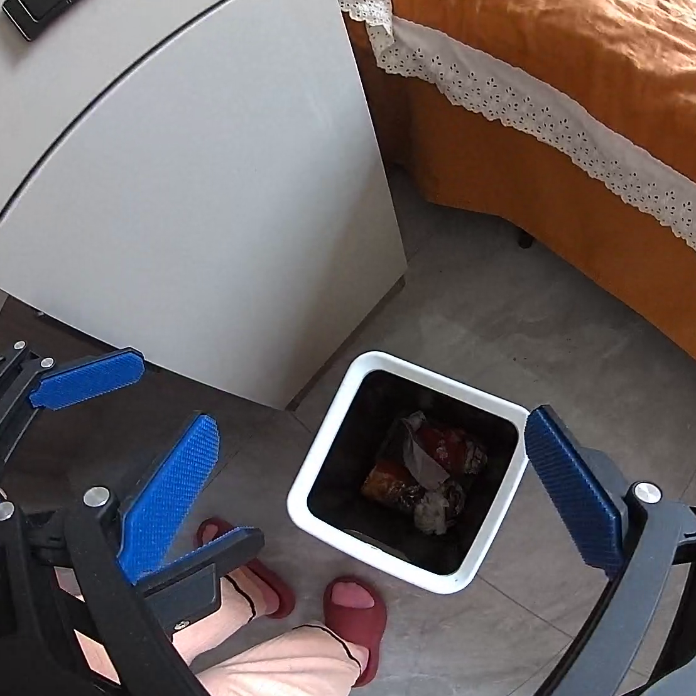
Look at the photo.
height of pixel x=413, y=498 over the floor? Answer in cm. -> 6.1 cm
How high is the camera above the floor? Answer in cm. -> 68.1 cm
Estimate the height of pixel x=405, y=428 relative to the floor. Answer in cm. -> 5.6 cm
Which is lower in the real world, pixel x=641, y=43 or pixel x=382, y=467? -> pixel x=382, y=467
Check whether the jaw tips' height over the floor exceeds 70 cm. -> nope
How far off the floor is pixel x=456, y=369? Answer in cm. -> 0.0 cm
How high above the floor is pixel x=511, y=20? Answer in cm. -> 49.1 cm
